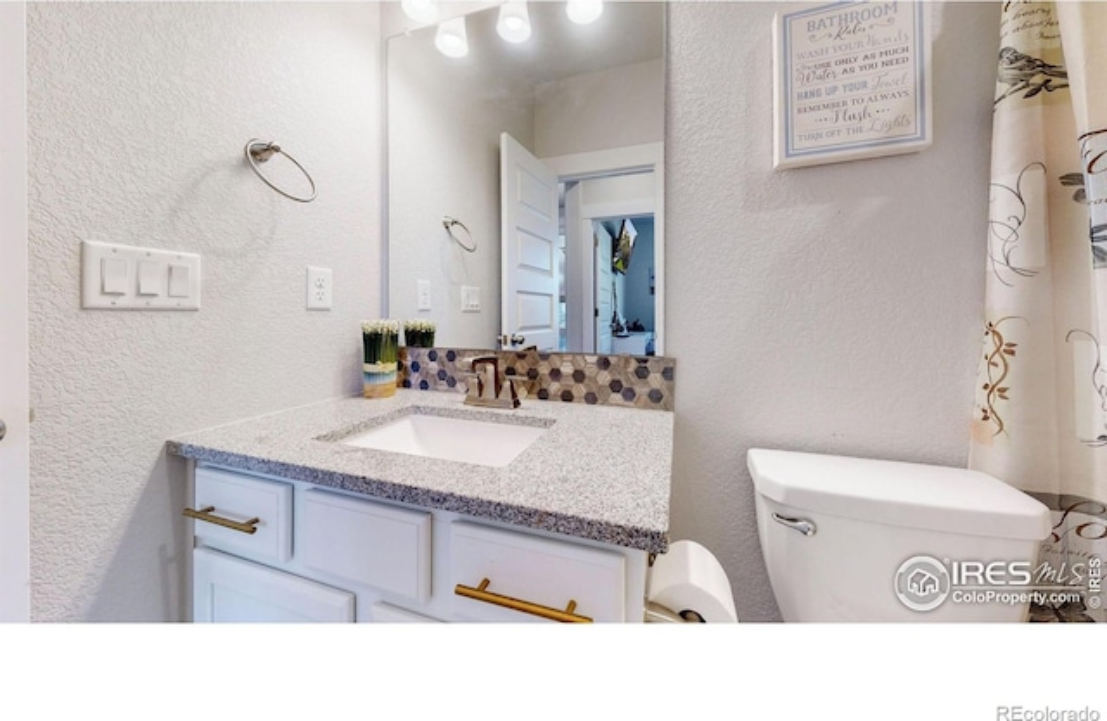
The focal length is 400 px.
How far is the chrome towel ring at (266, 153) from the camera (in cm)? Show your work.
Edge pixels: (246, 143), (315, 199)
Real size: about 19.0 cm
Size in pixels = sqrt((315 - 246)^2 + (199 - 143)^2) = 89 px
Distance from the camera = focal length * real size / size in pixels = 400 * 19.0 / 89 = 85.4 cm
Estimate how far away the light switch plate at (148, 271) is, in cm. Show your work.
Edge pixels: (80, 274), (202, 277)
Real size: about 20.4 cm
Size in pixels = sqrt((202 - 80)^2 + (277 - 274)^2) = 122 px
Distance from the camera = focal length * real size / size in pixels = 400 * 20.4 / 122 = 66.9 cm
